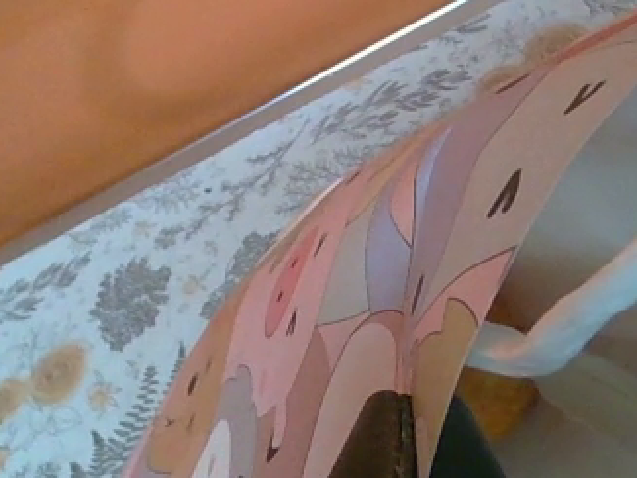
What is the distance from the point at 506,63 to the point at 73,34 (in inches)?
10.74

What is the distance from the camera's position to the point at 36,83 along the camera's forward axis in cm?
51.5

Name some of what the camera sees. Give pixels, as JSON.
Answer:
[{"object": "paper bag", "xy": [361, 269]}]

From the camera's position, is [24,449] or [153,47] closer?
[24,449]

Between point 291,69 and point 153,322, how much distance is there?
0.199 meters

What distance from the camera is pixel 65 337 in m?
0.498

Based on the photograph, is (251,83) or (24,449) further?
(251,83)

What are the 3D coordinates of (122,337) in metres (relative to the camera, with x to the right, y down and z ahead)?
(-0.115, 0.058, 0.477)

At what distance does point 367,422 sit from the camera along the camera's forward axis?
0.085 m

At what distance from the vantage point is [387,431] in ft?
0.267

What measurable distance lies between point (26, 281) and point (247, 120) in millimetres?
185

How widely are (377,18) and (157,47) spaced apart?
0.150 meters

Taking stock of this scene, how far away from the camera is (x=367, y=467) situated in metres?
0.074

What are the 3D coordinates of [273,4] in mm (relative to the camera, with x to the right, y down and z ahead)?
(-30, -156, 502)

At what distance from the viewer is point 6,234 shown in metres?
0.610

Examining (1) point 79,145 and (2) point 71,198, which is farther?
(2) point 71,198

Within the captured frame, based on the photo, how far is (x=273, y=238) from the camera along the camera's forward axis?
46.1cm

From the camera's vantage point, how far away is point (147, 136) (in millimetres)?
565
